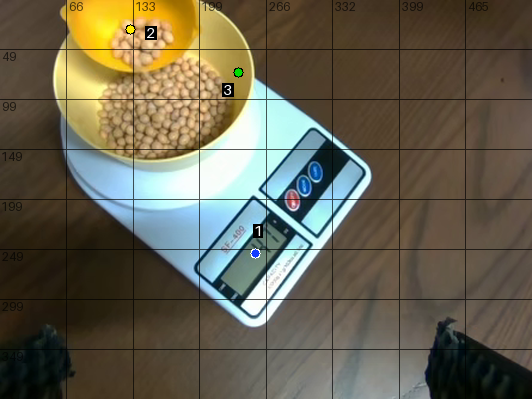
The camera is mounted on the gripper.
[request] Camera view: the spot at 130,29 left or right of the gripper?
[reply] Left.
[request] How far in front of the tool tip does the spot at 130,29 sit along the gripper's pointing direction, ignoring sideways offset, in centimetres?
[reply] 21.2cm.
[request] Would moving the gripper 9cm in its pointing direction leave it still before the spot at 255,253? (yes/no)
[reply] Yes.
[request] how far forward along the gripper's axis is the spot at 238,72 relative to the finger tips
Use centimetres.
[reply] 20.0cm.
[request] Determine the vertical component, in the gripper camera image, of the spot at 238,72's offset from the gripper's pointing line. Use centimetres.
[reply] Up by 4.5cm.
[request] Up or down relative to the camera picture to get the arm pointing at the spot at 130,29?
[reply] Up.
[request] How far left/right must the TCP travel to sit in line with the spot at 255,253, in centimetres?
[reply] Right by 0.3cm.
